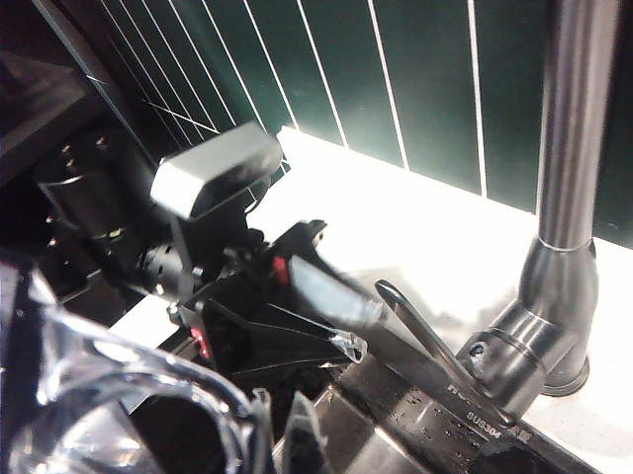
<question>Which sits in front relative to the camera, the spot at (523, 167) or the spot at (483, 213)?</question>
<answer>The spot at (523, 167).</answer>
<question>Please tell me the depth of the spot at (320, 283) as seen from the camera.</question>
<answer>25.9 cm.</answer>
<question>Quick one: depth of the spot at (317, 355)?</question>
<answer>23.0 cm.</answer>
